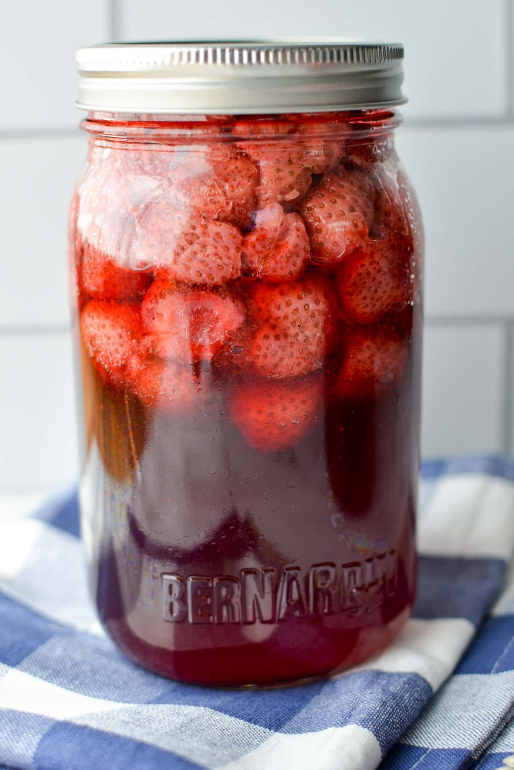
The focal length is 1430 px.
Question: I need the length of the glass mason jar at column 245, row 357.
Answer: 17.8 cm.

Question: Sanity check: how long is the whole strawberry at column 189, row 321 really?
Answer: 2.7 cm.

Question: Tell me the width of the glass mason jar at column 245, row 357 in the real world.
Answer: 9.5 cm.

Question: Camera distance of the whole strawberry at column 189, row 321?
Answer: 38.8 cm.

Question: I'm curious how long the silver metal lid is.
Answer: 8.6 cm.

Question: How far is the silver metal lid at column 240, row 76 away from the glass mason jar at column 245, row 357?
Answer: 7.5 cm.

